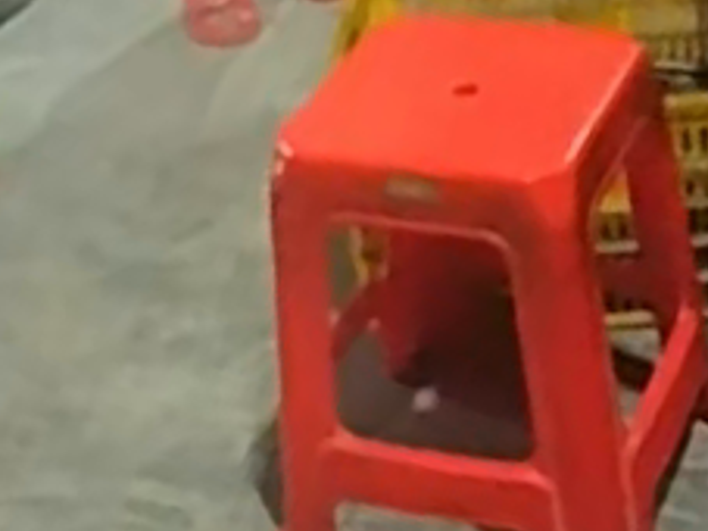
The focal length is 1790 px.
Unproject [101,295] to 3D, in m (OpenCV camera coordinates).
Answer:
(-0.321, 0.038, 2.333)

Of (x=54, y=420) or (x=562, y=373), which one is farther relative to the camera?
(x=54, y=420)

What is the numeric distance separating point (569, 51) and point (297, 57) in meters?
1.16

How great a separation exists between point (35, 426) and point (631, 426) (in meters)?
0.76

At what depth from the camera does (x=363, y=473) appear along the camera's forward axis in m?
1.70

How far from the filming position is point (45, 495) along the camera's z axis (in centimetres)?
197.1

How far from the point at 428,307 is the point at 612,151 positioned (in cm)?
44.6

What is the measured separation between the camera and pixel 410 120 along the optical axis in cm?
163.1

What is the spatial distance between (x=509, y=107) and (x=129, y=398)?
70.5 cm

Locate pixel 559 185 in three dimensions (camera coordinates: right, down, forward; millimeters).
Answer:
(171, -66, 1483)

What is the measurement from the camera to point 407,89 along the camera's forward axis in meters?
1.63

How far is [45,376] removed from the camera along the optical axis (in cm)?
218.5

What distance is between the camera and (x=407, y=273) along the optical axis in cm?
197.5

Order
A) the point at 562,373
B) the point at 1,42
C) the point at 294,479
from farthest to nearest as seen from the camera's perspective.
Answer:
the point at 1,42 > the point at 294,479 > the point at 562,373

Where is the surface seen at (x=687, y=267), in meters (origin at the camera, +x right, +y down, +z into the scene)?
(0.348, 0.002, 1.851)

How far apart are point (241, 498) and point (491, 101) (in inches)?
20.88

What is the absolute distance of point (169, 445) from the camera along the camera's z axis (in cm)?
201.3

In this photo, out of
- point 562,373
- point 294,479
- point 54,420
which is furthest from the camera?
point 54,420

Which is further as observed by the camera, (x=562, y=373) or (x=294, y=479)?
(x=294, y=479)

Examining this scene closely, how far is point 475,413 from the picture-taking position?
200.2 centimetres

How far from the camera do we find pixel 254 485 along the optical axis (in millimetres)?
1904

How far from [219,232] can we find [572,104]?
880 mm
